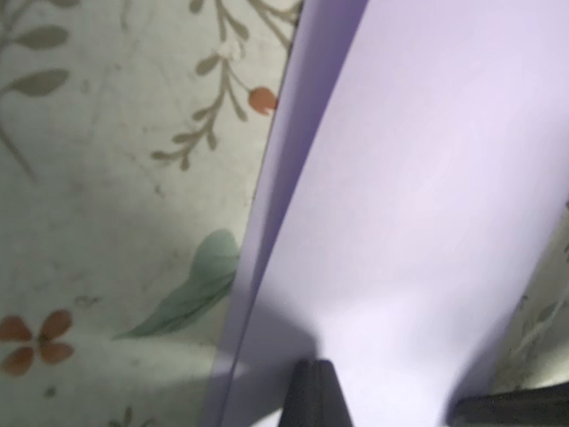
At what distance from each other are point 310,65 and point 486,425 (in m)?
0.120

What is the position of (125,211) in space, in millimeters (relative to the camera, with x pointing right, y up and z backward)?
(-28, 1, -69)

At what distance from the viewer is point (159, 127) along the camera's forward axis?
6.6cm

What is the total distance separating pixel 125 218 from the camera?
69mm

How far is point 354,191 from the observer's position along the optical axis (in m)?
0.085

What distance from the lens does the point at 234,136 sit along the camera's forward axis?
71 mm

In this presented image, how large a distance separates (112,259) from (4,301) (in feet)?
0.055

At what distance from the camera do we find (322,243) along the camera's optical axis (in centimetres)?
8.7

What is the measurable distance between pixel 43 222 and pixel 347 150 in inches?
2.28

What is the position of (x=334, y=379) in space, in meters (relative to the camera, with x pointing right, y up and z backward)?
(0.012, -0.035, -0.089)

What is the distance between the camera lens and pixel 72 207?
2.56 inches

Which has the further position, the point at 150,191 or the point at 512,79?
the point at 512,79

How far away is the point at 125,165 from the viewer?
0.066 m

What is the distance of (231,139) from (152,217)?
0.020m

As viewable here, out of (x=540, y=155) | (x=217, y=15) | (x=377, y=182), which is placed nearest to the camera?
(x=217, y=15)

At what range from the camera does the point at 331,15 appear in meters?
0.069

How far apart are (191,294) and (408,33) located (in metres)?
0.069

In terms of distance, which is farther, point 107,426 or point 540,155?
point 540,155

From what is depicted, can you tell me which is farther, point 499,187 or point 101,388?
point 499,187

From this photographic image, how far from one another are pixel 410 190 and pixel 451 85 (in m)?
0.026

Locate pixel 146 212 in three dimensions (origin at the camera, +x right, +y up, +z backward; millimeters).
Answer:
(-25, 1, -70)

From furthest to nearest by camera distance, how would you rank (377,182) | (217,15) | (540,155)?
(540,155) > (377,182) > (217,15)

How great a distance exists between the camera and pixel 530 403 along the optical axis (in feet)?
0.393
